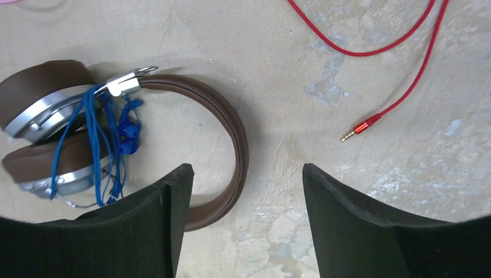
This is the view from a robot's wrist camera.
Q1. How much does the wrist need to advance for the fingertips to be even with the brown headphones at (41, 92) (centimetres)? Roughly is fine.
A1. 7 centimetres

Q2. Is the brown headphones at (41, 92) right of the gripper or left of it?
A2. left

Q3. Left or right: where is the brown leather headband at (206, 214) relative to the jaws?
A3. left

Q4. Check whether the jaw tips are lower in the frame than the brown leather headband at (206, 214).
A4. no

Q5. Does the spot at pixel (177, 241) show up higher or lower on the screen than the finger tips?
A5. lower

